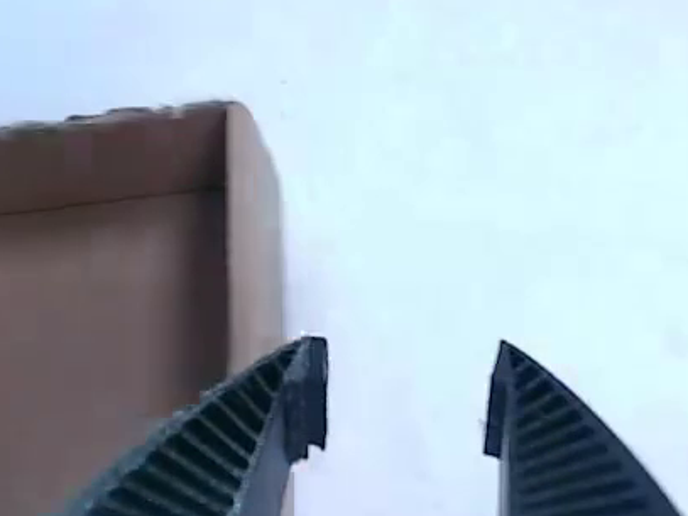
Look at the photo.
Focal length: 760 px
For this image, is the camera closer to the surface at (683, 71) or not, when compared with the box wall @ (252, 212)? no
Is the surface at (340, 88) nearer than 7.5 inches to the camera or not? no
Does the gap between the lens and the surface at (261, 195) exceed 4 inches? yes
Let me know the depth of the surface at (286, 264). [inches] about 9.2 inches
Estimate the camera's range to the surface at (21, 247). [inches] about 9.6 inches
